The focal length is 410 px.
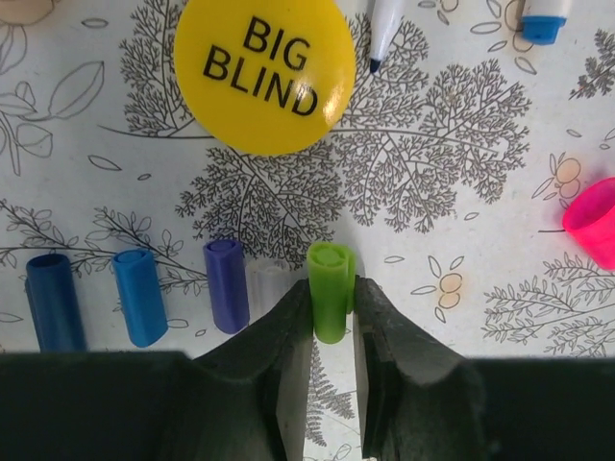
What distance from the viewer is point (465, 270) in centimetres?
15.8

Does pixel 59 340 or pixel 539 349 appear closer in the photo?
pixel 59 340

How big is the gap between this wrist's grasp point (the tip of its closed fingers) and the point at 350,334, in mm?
26

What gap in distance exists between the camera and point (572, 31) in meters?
0.128

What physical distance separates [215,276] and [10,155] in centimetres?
6.6

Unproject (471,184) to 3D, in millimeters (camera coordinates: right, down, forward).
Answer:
(59, -16, 144)

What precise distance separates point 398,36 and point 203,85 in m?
0.059

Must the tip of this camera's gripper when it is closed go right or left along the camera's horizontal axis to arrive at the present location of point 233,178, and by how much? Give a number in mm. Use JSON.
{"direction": "left", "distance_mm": 34}

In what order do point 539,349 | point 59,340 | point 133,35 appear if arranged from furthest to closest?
point 539,349 > point 59,340 > point 133,35

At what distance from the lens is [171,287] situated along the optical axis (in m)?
0.144

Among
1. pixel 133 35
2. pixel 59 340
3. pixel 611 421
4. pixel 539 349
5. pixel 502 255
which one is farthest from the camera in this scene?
pixel 539 349

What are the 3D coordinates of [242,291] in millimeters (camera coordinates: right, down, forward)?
(-22, 21, 143)

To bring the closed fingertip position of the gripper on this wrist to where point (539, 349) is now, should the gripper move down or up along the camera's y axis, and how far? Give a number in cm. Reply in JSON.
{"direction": "down", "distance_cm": 3.5}

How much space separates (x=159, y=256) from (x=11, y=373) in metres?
0.107

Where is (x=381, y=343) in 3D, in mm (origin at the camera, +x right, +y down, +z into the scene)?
(15, 23, 84)

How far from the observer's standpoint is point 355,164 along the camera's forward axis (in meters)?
0.136

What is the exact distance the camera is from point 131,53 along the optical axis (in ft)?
0.380

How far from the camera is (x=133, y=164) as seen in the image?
0.127 metres

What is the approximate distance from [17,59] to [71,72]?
1.2cm

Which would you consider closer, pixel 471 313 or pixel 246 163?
pixel 246 163

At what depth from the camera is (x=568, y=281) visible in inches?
6.61

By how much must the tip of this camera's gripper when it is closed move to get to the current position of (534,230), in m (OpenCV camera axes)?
(0.079, -0.020, 0.007)

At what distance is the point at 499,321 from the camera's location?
0.560 feet

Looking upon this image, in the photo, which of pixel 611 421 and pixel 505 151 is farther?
pixel 505 151

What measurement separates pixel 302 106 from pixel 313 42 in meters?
0.017

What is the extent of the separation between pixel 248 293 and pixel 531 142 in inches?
4.51

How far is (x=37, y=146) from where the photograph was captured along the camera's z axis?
0.122 meters
